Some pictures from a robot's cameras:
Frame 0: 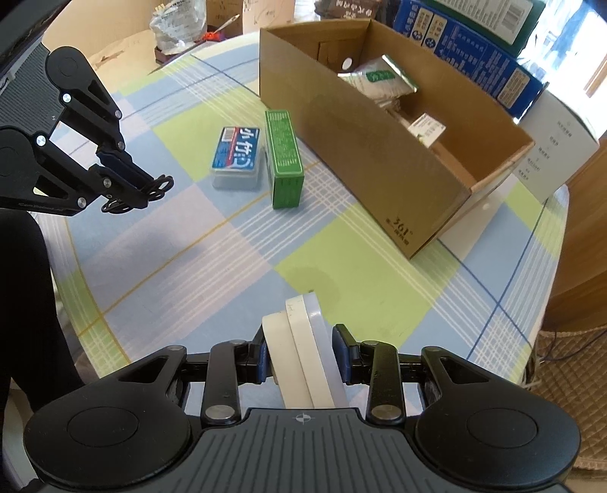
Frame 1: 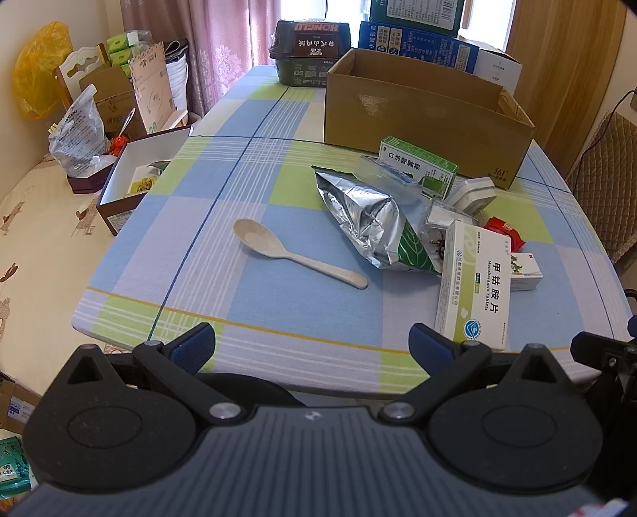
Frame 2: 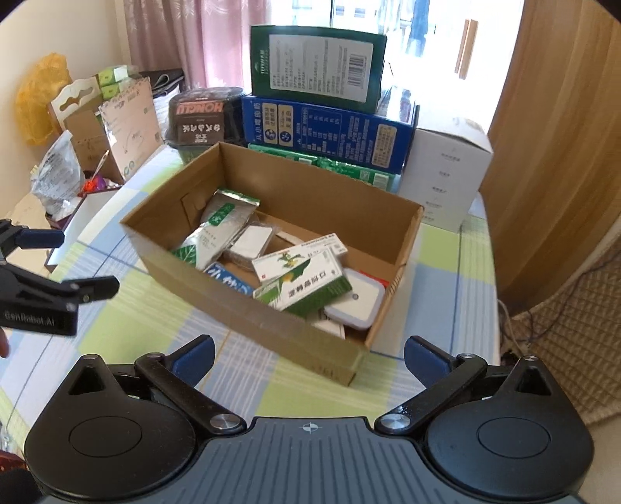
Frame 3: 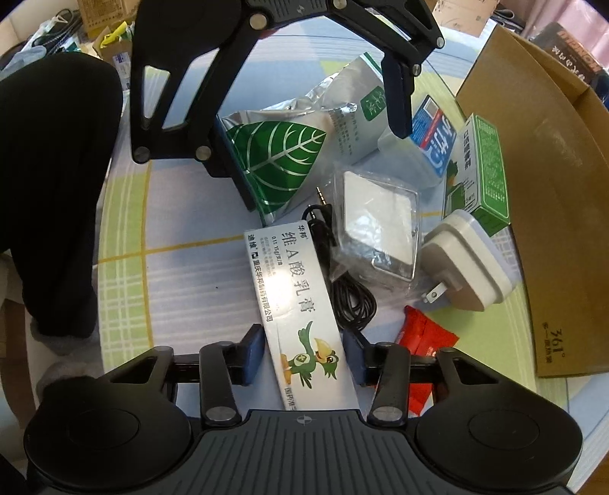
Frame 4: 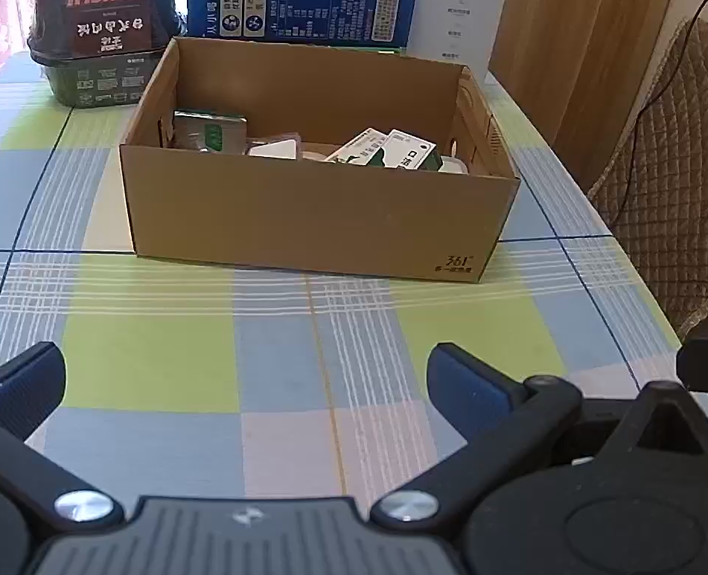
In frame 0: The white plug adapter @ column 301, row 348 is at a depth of 4 inches.
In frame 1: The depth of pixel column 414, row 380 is 10 inches.
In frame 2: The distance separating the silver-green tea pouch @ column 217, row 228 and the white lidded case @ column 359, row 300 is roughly 9 inches.
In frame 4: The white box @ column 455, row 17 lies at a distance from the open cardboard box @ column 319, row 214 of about 15 inches.
